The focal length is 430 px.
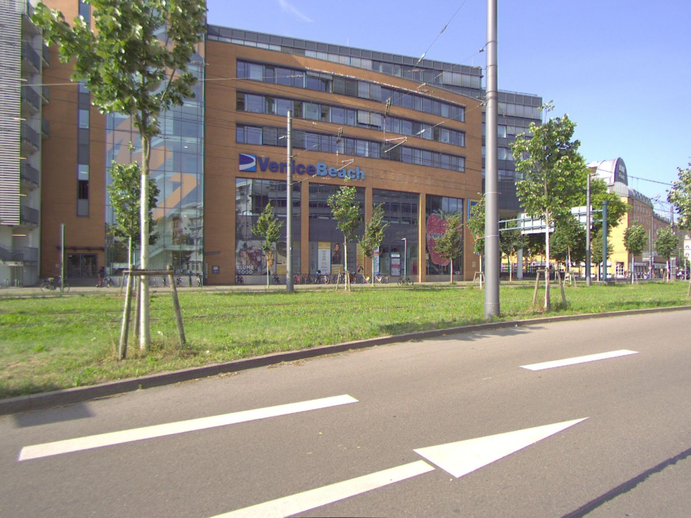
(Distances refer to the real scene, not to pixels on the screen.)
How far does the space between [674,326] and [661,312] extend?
2.66 metres

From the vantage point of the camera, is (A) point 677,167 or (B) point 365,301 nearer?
(B) point 365,301

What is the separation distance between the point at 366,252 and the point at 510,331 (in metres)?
30.5

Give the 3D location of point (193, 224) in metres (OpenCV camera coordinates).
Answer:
(-13.59, -2.99, 37.89)

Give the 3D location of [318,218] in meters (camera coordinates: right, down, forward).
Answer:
(-2.97, -4.26, 46.11)

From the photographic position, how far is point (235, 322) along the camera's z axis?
9.91m

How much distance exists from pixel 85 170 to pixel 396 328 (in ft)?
132

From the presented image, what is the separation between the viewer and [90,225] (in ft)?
127

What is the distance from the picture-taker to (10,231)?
1362 inches

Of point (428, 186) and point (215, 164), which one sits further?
point (428, 186)

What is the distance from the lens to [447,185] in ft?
178

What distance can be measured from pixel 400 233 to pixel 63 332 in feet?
145

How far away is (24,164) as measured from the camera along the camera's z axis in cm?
3317

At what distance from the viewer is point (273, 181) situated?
4421cm

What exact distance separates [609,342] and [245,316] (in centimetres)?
838

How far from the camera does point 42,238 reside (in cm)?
3744

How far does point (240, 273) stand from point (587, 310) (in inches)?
1316

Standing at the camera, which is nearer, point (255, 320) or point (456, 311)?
point (255, 320)

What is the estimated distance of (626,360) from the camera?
6497 mm

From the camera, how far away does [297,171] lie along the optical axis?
4483cm

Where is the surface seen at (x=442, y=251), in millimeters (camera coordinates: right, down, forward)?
(10222, -701, 44925)

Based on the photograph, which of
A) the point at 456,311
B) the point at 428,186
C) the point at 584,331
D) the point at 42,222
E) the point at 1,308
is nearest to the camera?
the point at 584,331

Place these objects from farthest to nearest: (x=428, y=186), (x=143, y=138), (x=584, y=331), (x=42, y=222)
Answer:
(x=428, y=186) > (x=42, y=222) > (x=584, y=331) > (x=143, y=138)
